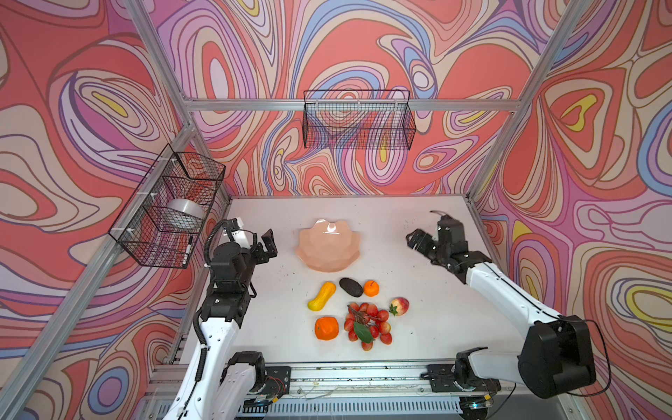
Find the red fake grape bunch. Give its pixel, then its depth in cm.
(365, 322), 82.2 cm
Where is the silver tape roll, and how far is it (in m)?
(188, 205), 0.762 m
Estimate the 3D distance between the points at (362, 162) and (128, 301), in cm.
94.7
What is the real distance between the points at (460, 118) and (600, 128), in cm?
42.5
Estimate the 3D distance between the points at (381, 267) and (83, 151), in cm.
91.2
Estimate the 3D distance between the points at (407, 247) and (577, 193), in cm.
48.4
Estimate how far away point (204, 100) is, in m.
0.911
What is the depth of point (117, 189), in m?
0.657
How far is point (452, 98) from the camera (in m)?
0.940
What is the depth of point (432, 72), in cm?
87.9
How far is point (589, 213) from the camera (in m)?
0.684
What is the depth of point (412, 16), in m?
0.763
